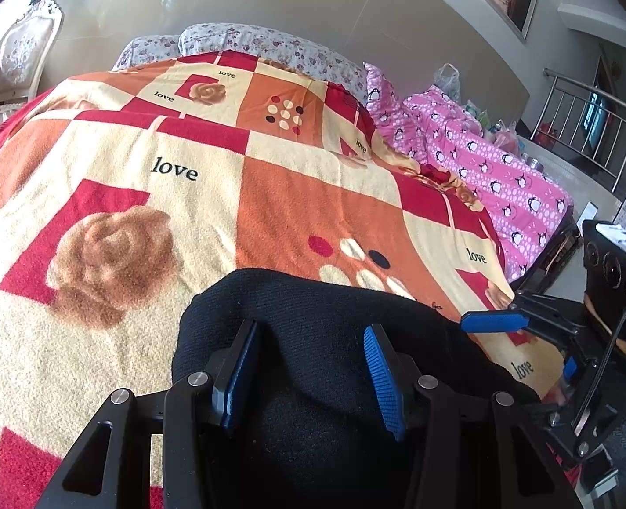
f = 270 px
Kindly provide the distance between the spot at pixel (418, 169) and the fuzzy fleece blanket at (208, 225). 40.2 inches.
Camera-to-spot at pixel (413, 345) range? 5.2 inches.
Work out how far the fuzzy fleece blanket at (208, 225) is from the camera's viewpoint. 9.0 inches.
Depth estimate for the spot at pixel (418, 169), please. 40.6 inches.
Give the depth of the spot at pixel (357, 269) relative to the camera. 10.4 inches.
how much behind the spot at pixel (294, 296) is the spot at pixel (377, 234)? 8.3 inches.
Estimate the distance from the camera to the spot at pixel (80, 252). 5.6 inches.
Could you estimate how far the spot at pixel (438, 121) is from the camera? 44.8 inches.
